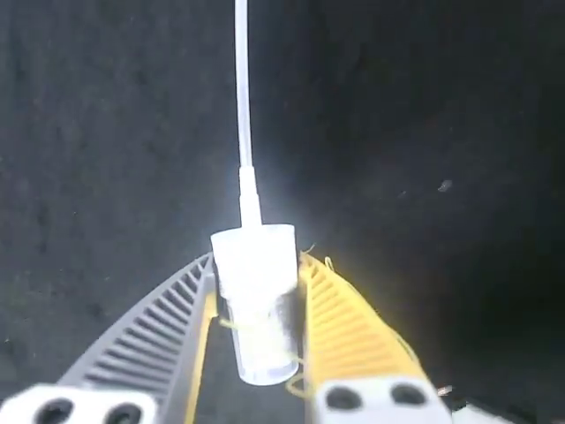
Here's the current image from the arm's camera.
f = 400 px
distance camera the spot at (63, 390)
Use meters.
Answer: Close to 0.073 meters.
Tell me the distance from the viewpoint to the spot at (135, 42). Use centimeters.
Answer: Roughly 14.6 centimeters from the viewpoint.
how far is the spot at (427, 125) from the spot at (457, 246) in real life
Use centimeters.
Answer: roughly 4.9 centimeters
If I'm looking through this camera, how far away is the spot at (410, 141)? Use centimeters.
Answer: Approximately 14.9 centimeters.
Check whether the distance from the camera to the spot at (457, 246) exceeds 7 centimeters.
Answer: yep
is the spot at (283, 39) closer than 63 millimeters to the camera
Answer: nope
